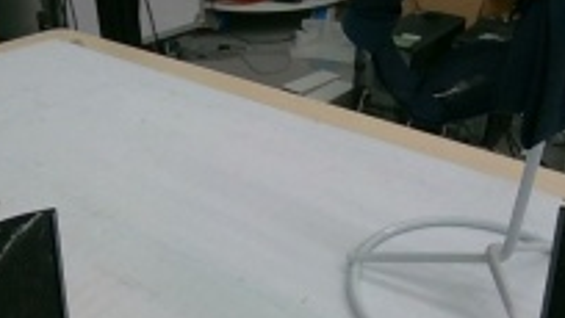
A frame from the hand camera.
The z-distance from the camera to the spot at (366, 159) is 456 mm.
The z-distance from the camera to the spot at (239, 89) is 581 mm.
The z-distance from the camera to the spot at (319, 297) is 318 mm.
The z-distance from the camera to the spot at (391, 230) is 368 mm.
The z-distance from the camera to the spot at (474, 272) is 338 mm.
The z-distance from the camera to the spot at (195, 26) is 2705 mm.
